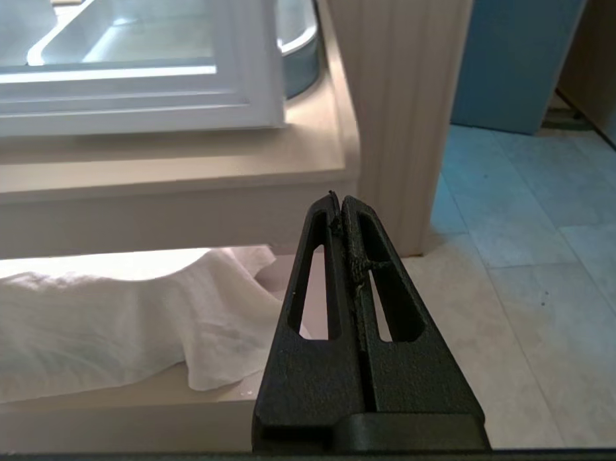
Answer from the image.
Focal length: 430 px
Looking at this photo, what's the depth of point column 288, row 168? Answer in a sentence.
Point column 288, row 168 has a depth from the camera of 41.4 centimetres.
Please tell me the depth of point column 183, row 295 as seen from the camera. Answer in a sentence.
From where the picture was taken, point column 183, row 295 is about 68.3 centimetres away.
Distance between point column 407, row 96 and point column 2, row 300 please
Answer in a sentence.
Point column 407, row 96 and point column 2, row 300 sit about 94.9 centimetres from each other.
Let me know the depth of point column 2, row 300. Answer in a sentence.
The estimated depth of point column 2, row 300 from the camera is 69.2 centimetres.
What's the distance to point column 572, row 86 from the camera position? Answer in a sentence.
The camera is separated from point column 572, row 86 by 201.5 centimetres.
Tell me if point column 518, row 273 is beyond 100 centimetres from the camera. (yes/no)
Yes.
